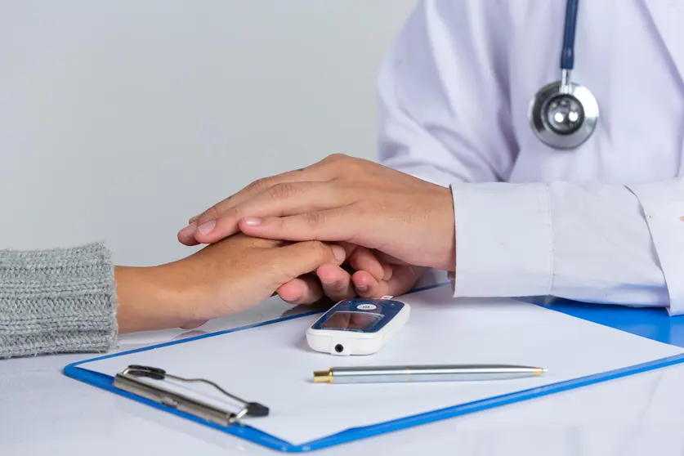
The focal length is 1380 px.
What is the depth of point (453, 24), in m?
1.117
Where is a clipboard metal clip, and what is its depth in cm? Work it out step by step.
Location: (184, 400)
Edge pixels: (115, 376), (267, 415)
Apparent span = √((267 − 115)² + (415 − 376)²) = 157 px
Real span ≈ 8.1 cm
Distance from the camera = focal length × real span / apparent span = 1380 × 8.1 / 157 = 71.2 cm
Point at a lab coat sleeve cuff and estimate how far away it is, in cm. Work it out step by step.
Location: (502, 240)
Edge pixels: (498, 183), (507, 297)
Apparent span = √((507 − 498)² + (297 − 183)²) = 114 px
Real span ≈ 7.4 cm
Distance from the camera = focal length × real span / apparent span = 1380 × 7.4 / 114 = 89.6 cm
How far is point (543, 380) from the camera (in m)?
0.740
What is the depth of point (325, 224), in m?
0.883
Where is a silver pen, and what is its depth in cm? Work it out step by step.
Location: (423, 373)
Edge pixels: (314, 376), (544, 371)
Apparent span = √((544 − 314)² + (376 − 371)²) = 230 px
Real span ≈ 12.3 cm
Distance from the camera = focal length × real span / apparent span = 1380 × 12.3 / 230 = 73.8 cm
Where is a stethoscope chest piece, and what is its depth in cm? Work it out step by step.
Location: (563, 114)
Edge pixels: (530, 125), (597, 104)
Apparent span = √((597 − 530)² + (125 − 104)²) = 70 px
Real span ≈ 5.2 cm
Distance from the camera = focal length × real span / apparent span = 1380 × 5.2 / 70 = 102.5 cm
